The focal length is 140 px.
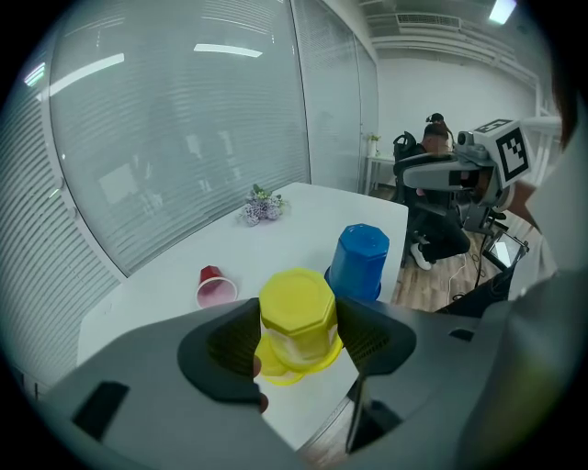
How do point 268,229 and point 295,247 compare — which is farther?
point 268,229

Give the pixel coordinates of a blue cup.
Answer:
(359, 261)

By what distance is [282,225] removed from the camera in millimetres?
412

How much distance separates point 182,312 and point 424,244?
4.977 feet

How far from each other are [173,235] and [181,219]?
6.5 centimetres

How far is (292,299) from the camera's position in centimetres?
7.0

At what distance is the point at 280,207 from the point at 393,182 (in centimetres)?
277.6

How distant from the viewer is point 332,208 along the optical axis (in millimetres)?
469

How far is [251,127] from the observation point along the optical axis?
1.601ft

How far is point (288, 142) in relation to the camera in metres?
0.668

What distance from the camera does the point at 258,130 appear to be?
51.9cm

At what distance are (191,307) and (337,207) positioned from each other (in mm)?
493

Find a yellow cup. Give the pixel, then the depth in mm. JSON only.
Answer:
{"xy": [297, 312], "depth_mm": 65}

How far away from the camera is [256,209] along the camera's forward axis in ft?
1.393

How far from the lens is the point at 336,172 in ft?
3.919

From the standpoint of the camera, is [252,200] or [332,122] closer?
[252,200]

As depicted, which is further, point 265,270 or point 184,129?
point 184,129

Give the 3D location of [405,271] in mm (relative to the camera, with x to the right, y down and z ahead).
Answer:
(943, 333, 984)

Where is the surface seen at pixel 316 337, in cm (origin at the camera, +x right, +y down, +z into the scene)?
(1.2, 6.0, 6.7)
